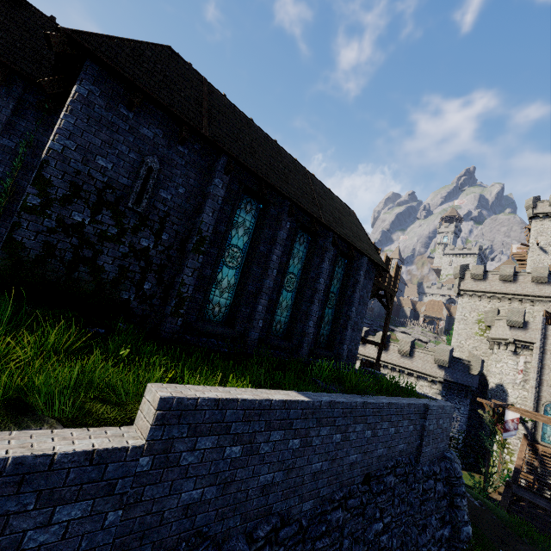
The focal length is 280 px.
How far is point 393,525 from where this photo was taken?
26.4 feet

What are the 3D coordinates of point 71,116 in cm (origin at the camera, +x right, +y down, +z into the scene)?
(-477, -371, 643)

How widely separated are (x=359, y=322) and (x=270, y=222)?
27.3ft

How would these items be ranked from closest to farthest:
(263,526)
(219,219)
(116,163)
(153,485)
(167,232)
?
(153,485) < (263,526) < (116,163) < (167,232) < (219,219)

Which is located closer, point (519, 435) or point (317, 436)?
point (317, 436)

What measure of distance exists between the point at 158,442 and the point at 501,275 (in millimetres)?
42872

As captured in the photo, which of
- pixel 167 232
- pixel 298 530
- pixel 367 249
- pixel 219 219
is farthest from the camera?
pixel 367 249

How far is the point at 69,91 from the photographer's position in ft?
25.7

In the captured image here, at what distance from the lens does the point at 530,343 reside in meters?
28.5

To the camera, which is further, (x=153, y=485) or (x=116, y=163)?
(x=116, y=163)

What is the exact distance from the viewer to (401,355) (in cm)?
3300

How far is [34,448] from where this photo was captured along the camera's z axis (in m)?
2.85

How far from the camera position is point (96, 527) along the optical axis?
3188 millimetres

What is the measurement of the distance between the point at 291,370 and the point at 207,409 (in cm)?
613

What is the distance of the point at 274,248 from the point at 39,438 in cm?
819

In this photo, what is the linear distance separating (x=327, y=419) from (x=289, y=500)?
1.65 metres

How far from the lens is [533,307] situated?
32031 mm

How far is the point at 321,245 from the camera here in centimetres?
1245

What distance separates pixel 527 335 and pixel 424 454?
28154 millimetres

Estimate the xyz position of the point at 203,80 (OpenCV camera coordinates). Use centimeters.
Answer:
(-258, -701, 991)

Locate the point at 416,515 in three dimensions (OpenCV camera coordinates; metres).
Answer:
(4.68, 7.97, 9.16)

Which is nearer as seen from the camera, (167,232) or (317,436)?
(317,436)

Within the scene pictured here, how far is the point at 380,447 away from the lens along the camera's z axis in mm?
7879
